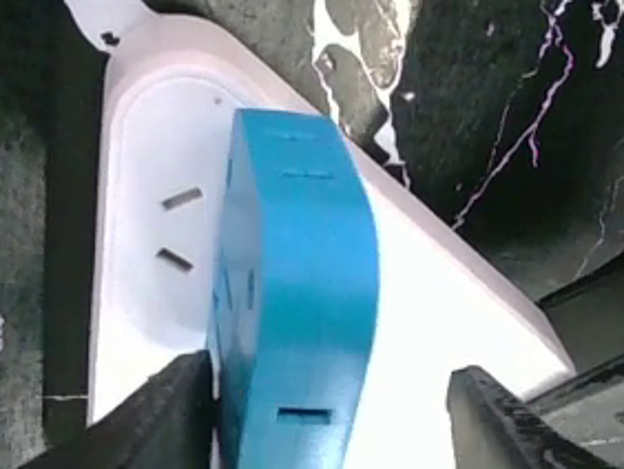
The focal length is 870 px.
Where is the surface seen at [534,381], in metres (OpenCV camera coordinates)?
(0.054, 0.036, 0.205)

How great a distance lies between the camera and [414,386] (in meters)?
0.199

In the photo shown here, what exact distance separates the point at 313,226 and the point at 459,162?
0.394 feet

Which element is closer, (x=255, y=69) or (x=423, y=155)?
(x=255, y=69)

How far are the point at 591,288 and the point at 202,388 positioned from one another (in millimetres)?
135

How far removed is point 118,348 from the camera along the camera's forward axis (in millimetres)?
178

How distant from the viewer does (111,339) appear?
0.177 meters

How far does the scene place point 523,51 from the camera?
0.721 feet

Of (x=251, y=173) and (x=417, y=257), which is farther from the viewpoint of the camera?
(x=417, y=257)

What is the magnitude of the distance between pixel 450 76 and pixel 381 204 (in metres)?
0.056

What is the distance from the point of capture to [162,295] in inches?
6.82

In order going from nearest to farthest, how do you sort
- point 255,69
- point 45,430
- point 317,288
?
point 317,288 < point 255,69 < point 45,430

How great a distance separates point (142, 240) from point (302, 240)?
2.28 inches

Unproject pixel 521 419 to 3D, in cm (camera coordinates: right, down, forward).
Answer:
(2.6, 2.3, 10.7)

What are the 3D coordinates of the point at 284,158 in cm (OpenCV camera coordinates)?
(-0.4, -1.1, 12.8)

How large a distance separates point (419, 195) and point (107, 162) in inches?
3.85

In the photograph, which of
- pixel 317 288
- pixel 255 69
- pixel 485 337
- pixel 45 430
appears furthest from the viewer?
pixel 45 430

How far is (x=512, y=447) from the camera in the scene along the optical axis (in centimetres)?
9.6

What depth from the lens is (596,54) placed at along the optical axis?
0.753 feet

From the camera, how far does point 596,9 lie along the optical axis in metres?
0.222

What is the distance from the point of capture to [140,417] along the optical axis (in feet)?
0.351

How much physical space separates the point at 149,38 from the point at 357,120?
0.062 metres
